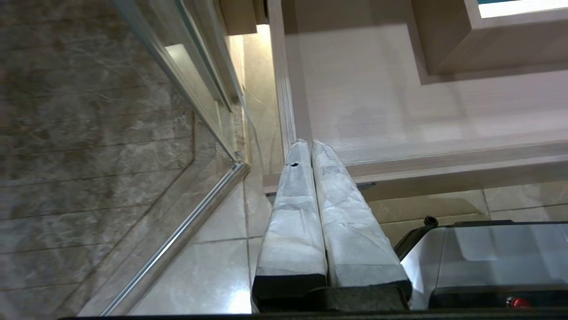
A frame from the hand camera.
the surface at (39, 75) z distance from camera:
75.9 cm.
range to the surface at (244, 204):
68.1 cm.
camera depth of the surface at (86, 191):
67.0 cm.
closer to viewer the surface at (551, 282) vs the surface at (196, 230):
The surface at (551, 282).
